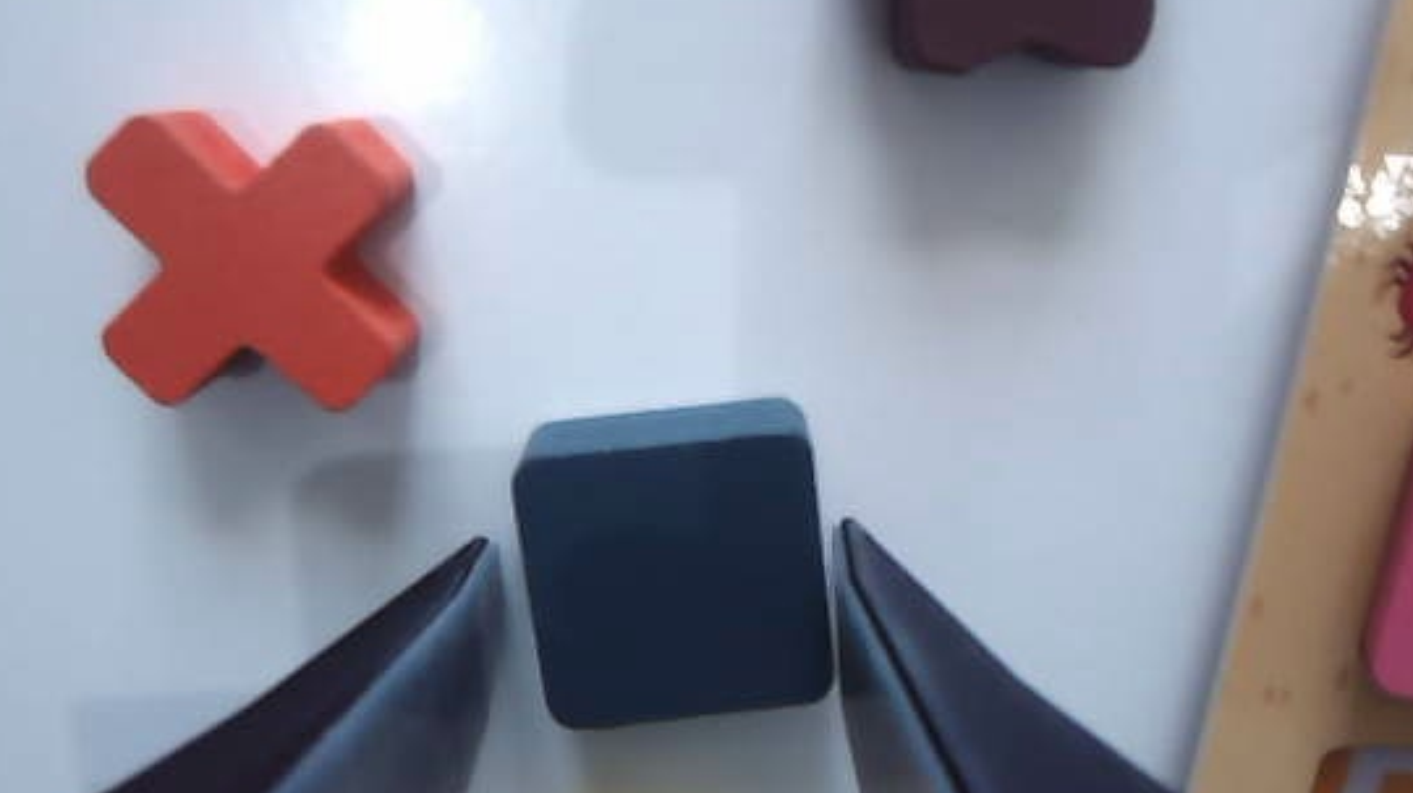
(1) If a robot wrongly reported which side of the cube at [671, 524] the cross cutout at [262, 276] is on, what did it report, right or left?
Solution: right
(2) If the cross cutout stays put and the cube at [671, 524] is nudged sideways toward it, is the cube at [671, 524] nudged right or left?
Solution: left
